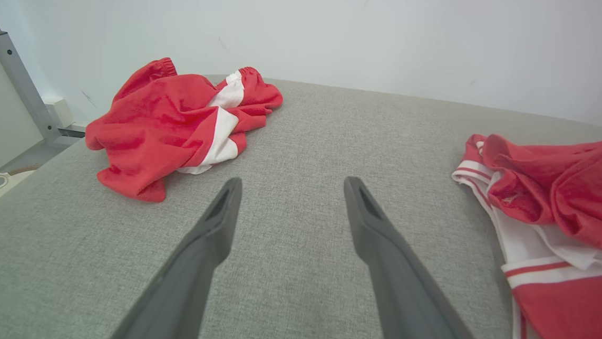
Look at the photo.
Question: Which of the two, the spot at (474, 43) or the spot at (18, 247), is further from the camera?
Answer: The spot at (474, 43).

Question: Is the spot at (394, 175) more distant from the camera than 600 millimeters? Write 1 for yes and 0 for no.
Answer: 0

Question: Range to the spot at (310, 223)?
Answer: About 203 millimeters.

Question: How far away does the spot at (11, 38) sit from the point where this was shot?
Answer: About 660 millimeters.

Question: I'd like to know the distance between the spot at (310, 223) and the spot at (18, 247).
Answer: About 229 millimeters.

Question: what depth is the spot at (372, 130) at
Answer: About 309 millimeters.

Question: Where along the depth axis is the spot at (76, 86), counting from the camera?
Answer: About 731 millimeters.

